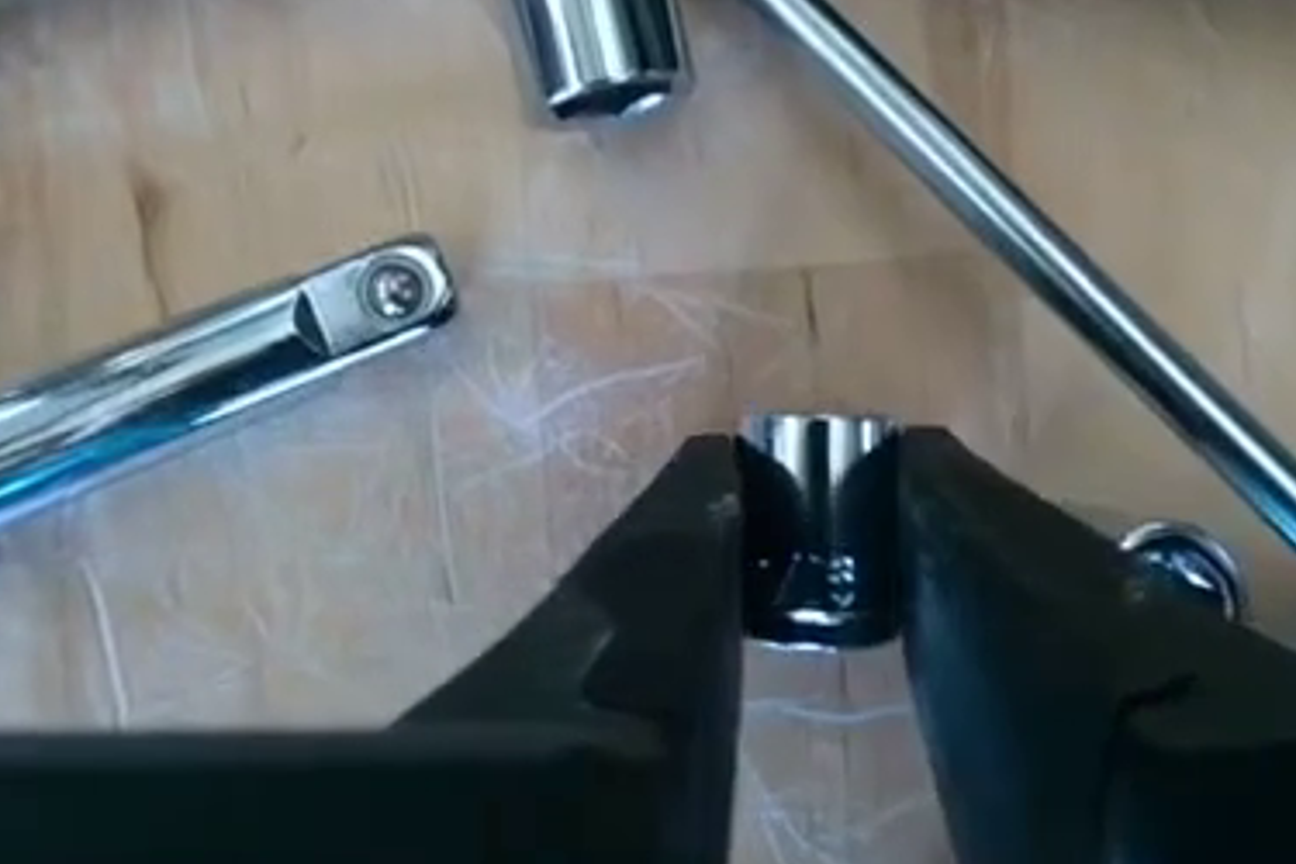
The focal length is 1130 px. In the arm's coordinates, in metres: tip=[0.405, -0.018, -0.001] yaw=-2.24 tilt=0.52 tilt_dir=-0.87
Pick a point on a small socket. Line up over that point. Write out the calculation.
Small socket: pixel (810, 533)
Going straight down, the gripper lands at: (801, 501)
Offset right in the image ≈ -0.001 m
Offset up in the image ≈ -0.003 m
Image right, in the arm's axes = (cos(yaw), sin(yaw)) = (cos(-2.24), sin(-2.24)) = (-0.620, -0.784)
Image up, in the arm's axes = (-sin(yaw), cos(yaw)) = (0.784, -0.620)
Move = offset right × image right + offset up × image up = -0.001 × (-0.620, -0.784) + (-0.003) × (0.784, -0.620) = (-0.002, 0.003) m
New position = tip + move = (0.405, -0.018) + (-0.002, 0.003) = (0.403, -0.015) m
Distance to move = √((-0.002)² + 0.003²) = 0.004 m
Already lined up (within 0.02 m)? 0.004 < 0.02, so yes
